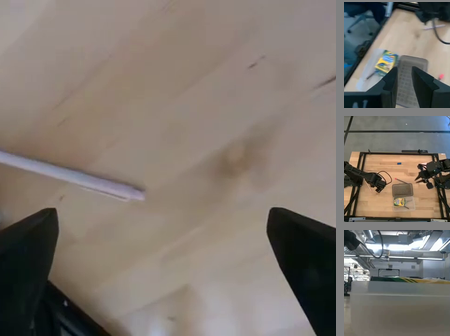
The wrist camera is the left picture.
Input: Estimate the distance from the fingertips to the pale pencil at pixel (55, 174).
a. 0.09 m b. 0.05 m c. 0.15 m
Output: c.
